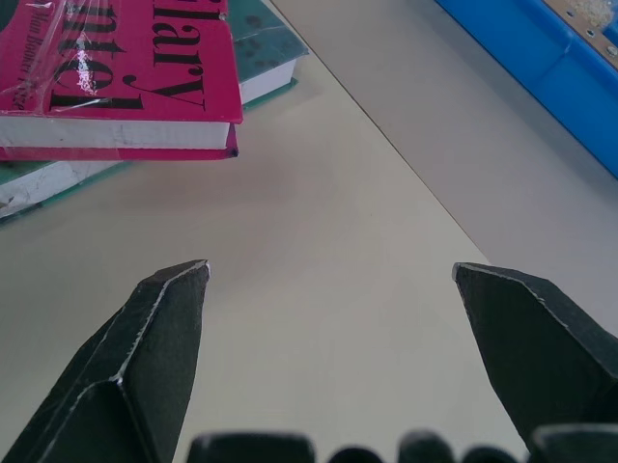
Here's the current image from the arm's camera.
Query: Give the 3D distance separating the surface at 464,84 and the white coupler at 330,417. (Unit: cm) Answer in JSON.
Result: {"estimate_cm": null}
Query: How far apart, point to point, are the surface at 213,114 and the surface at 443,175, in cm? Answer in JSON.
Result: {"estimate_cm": 19.0}
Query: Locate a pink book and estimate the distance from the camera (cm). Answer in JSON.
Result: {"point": [126, 78], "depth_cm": 17.7}
